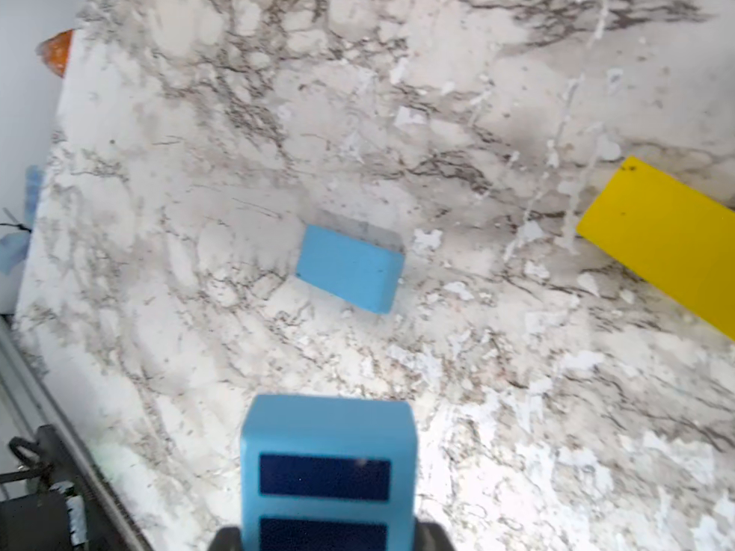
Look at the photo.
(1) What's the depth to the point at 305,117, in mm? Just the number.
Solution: 298
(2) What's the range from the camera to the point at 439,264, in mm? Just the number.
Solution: 242
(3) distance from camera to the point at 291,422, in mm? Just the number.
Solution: 81
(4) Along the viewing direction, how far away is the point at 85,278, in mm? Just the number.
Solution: 453
